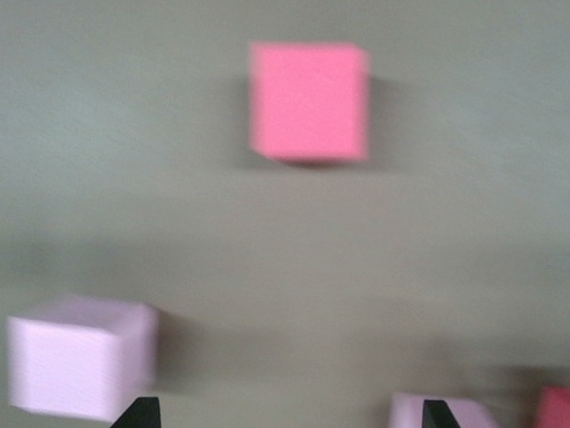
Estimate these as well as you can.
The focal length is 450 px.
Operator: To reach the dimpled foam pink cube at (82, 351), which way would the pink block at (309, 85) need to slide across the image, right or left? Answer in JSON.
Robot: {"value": "left"}
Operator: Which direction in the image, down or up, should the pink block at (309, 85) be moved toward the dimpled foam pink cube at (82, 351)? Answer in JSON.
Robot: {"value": "down"}
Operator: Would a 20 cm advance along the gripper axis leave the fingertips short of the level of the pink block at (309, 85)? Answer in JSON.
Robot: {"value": false}
